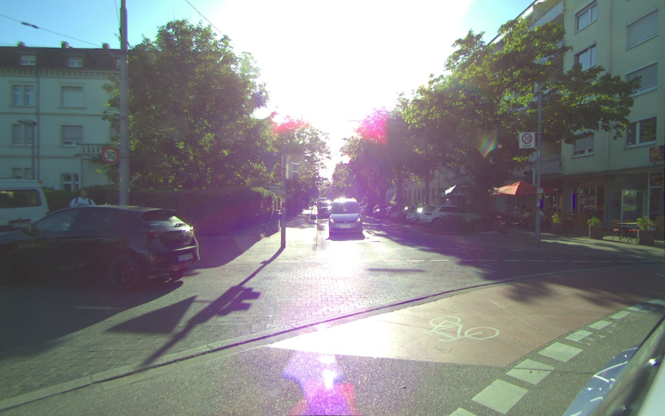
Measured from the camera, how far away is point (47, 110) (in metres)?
32.0

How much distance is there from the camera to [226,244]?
1192 cm

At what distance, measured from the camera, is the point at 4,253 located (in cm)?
621

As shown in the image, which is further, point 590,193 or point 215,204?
point 590,193

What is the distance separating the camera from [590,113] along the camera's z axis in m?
14.4

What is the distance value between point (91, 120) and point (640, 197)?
4231 cm

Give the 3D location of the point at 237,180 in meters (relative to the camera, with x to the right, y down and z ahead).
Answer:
(-4.67, -1.18, 17.68)

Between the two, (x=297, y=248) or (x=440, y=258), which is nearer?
(x=440, y=258)

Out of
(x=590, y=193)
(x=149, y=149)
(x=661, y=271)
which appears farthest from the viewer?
(x=590, y=193)

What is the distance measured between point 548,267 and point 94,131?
121 feet

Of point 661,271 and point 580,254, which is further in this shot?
point 580,254

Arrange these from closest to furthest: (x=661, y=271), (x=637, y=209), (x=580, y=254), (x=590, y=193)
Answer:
(x=661, y=271) < (x=580, y=254) < (x=637, y=209) < (x=590, y=193)

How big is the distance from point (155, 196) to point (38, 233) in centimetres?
644

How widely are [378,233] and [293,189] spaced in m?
39.2

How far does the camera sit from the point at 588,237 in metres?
15.2

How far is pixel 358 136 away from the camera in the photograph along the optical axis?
127 feet

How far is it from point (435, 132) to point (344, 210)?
6663mm

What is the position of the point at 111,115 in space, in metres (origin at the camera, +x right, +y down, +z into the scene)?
(-10.14, -3.96, 16.10)

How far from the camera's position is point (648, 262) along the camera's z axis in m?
9.23

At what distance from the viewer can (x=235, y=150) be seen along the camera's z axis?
18.0 m

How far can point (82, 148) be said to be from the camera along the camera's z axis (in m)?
30.5

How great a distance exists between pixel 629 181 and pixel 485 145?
33.8ft

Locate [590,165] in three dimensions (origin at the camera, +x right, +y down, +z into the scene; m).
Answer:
(16.77, -2.36, 21.95)
